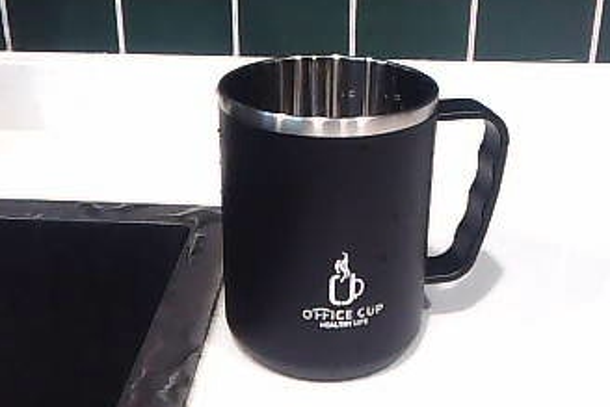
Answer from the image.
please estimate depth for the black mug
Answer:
28.7 cm
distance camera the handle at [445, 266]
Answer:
35.9 cm
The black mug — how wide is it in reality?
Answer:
11.3 cm
